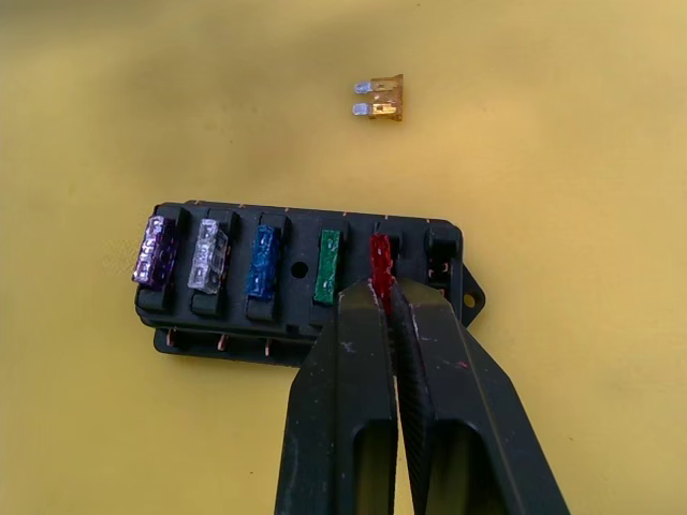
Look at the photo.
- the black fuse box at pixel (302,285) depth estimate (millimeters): 128
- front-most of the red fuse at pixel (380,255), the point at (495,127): red fuse at pixel (380,255)
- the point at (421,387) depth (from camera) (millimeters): 62
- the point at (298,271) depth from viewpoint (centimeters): 13.2
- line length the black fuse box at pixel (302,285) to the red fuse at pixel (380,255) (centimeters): 3.0
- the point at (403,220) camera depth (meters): 0.132
